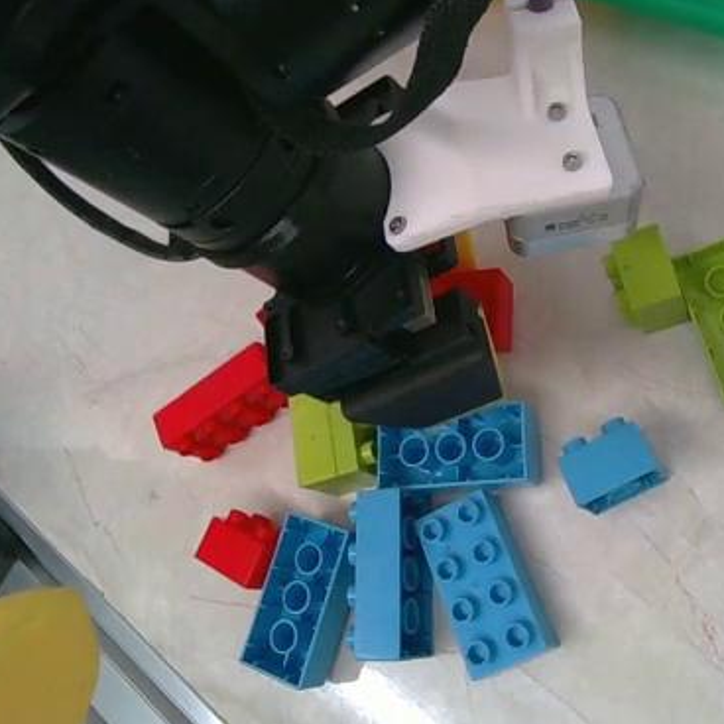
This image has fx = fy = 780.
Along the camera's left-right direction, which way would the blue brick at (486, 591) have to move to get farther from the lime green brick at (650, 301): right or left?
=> left
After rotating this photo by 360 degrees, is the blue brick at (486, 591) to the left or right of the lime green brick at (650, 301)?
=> left
